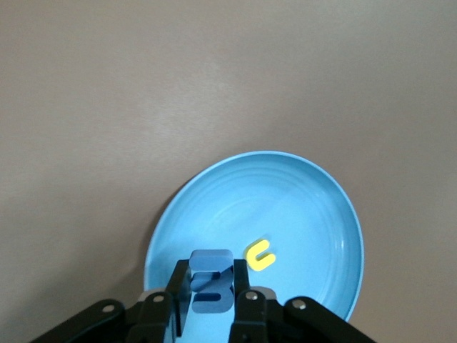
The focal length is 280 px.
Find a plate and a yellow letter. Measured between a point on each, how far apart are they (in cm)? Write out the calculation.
Plate: pixel (300, 207), depth ≈ 25.6 cm
Yellow letter: pixel (260, 255), depth ≈ 24.5 cm
Gap in the image plane ≈ 5.6 cm
Depth gap = 25.6 - 24.5 = 1.1 cm
Total distance = sqrt(gap in the image plane^2 + depth gap^2) = sqrt(5.6^2 + 1.1^2) = 5.7 cm
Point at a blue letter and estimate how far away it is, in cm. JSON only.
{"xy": [211, 290], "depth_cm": 14.6}
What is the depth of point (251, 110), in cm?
25.1
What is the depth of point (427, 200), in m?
0.32
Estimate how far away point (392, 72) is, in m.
0.30
